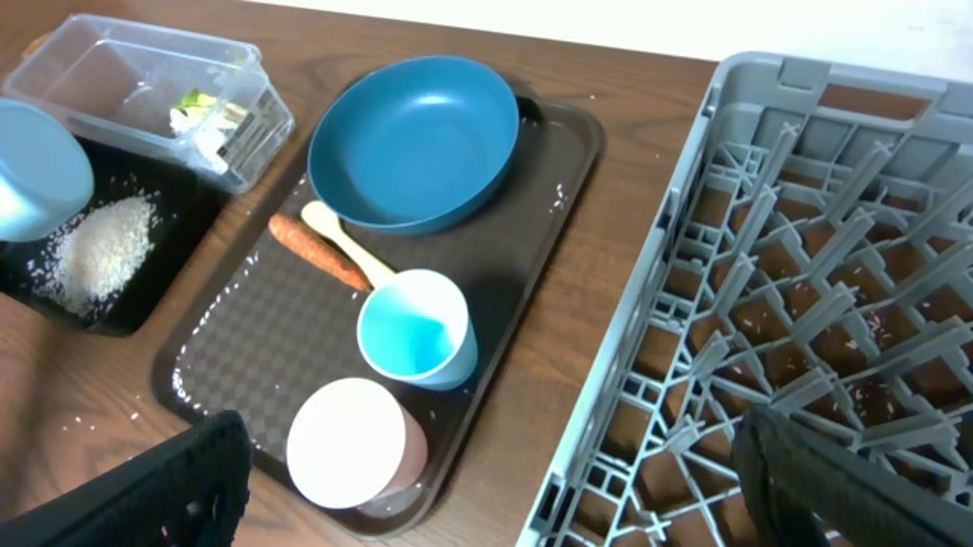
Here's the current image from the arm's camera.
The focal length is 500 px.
From the camera's view, which side of the gripper, right or left, is the same side the pink cup is on? -> left
Where would the grey rack located at (795,303) land, bottom or top, once the image is given a quarter-turn counterclockwise? -> top
Would pulling the black tray located at (248,362) to the right bring it closer to the centre of the photo? -> yes
